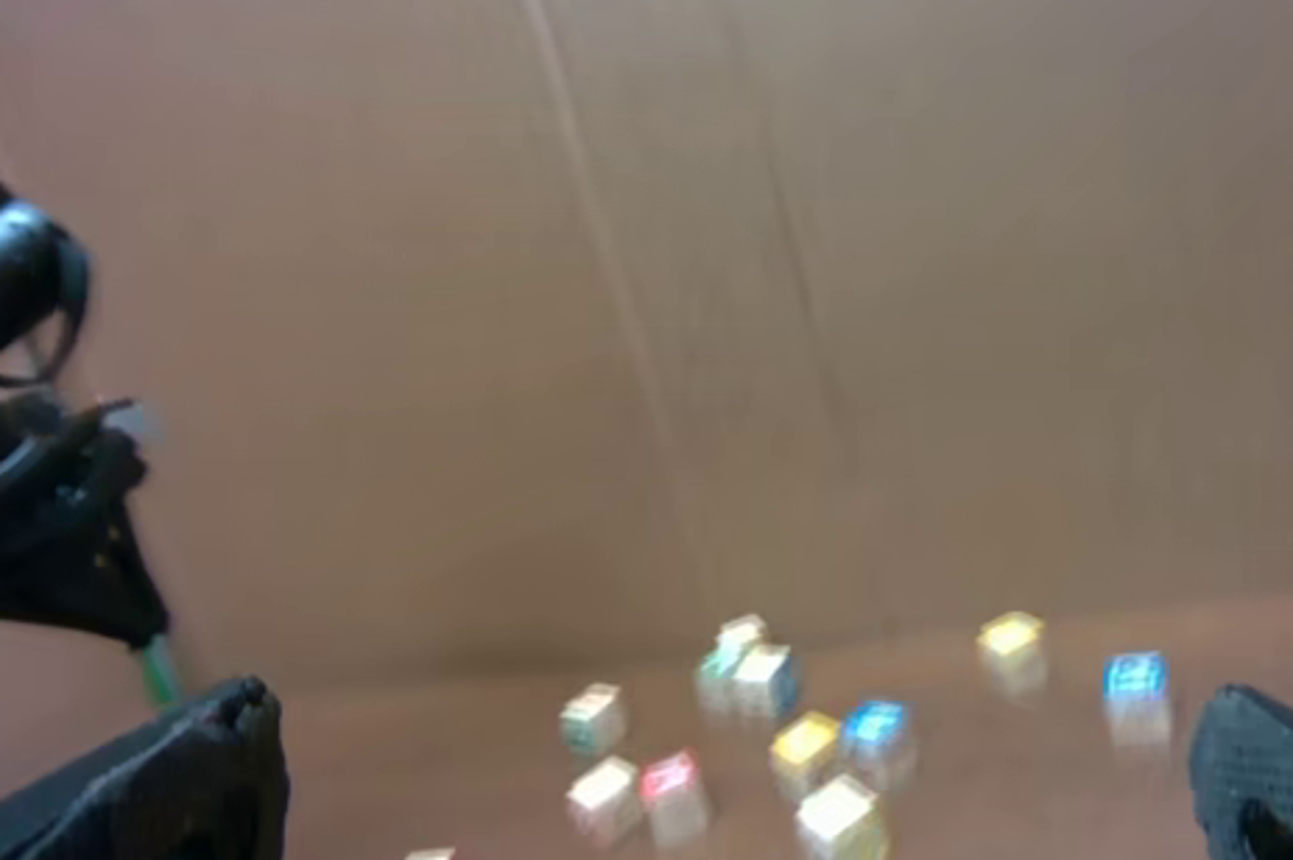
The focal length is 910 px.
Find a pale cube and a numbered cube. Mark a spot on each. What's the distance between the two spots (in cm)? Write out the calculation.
Pale cube: pixel (677, 808), depth ≈ 49.7 cm
Numbered cube: pixel (802, 758), depth ≈ 48.8 cm
Gap across the image ≈ 7.5 cm
Depth gap = 49.7 - 48.8 = 0.9 cm
Straight-line distance = √(gap across the image² + depth gap²) = √(7.5² + 0.9²) = 7.6 cm
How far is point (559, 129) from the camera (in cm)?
65.0
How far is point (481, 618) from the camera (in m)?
0.80
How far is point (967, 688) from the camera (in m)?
0.57
